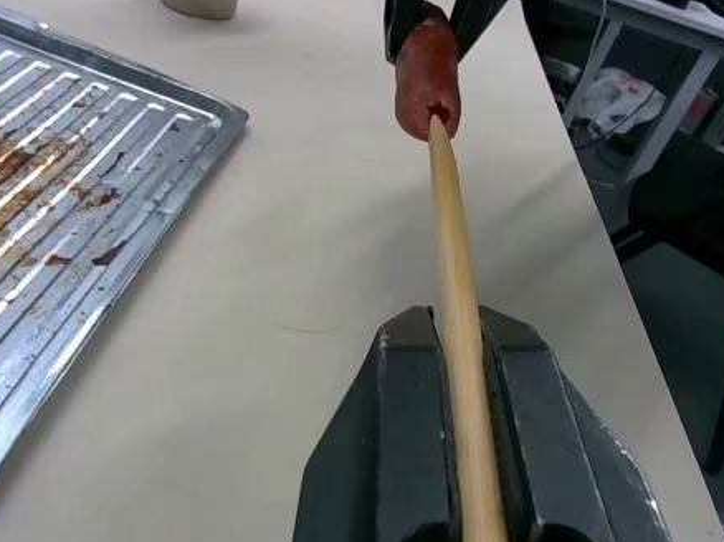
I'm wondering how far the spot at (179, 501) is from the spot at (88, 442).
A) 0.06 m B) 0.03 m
B

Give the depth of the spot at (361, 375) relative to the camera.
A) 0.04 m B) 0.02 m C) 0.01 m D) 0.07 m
D

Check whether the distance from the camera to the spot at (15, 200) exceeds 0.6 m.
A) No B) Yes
A

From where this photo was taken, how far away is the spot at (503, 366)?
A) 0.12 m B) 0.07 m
B

